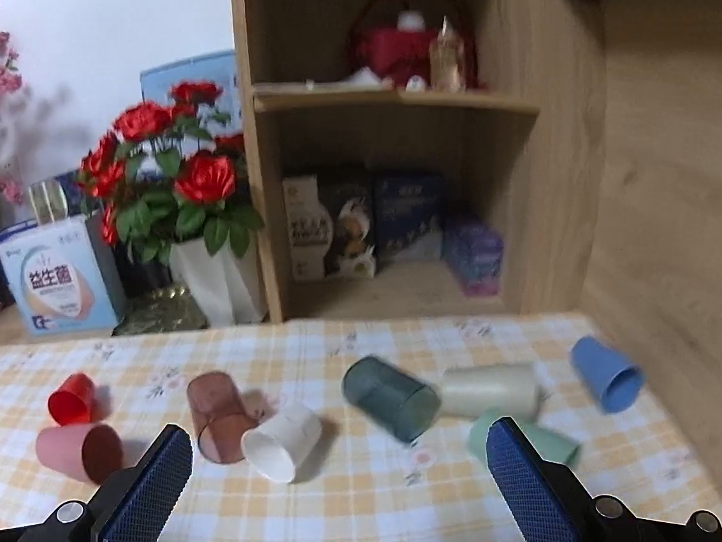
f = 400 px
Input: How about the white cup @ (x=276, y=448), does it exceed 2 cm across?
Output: yes
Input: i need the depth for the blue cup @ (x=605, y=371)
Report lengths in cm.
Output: about 39.8 cm
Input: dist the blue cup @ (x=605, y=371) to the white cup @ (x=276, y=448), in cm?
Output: about 39.6 cm
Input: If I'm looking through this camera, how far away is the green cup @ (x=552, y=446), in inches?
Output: about 12.0 in
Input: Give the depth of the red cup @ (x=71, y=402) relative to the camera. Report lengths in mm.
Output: about 443 mm
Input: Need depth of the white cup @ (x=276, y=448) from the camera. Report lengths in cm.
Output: about 38.2 cm
